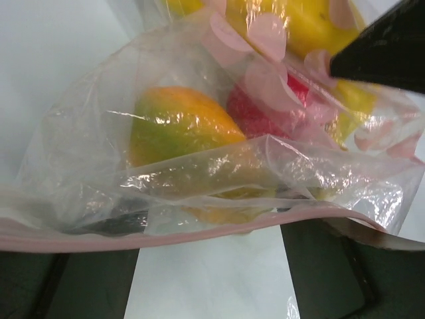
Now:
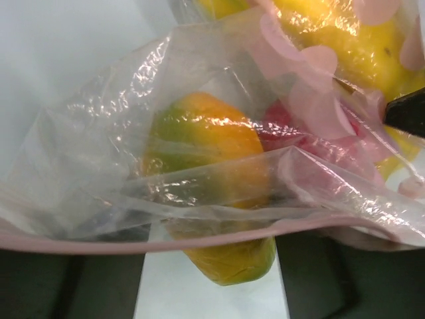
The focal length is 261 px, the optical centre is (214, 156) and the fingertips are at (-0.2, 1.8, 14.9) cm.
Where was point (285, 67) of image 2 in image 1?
[237, 58]
